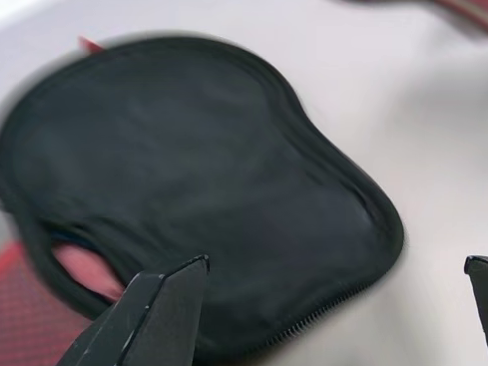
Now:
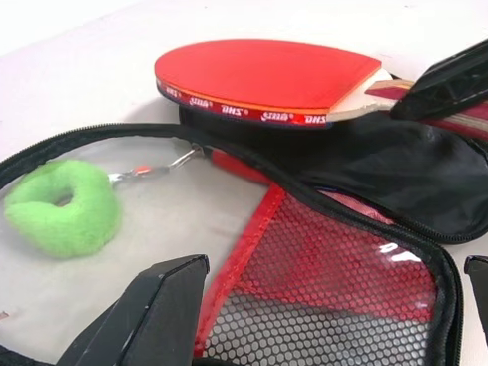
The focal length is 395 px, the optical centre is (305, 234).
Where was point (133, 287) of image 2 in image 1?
on the gripper
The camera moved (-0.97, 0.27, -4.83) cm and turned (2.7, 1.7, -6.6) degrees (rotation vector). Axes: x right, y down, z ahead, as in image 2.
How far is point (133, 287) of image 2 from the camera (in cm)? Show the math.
Match in image 1: it moves with the camera, so can't triangulate
Depth by eye ~ 7.5 cm
